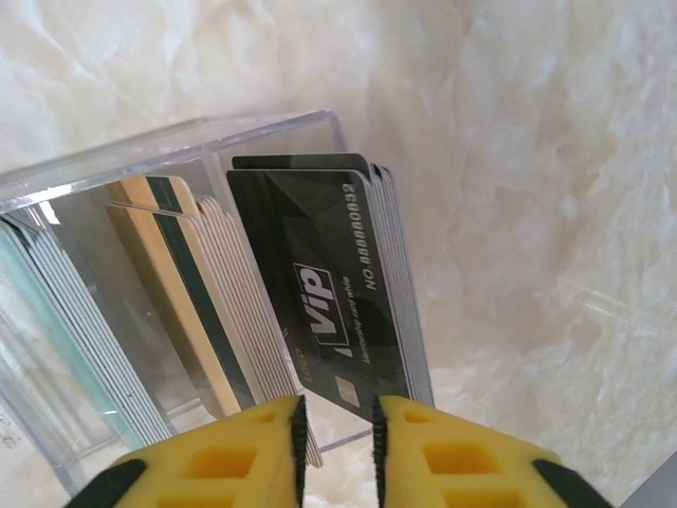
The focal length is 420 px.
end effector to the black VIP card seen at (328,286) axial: 1 inch
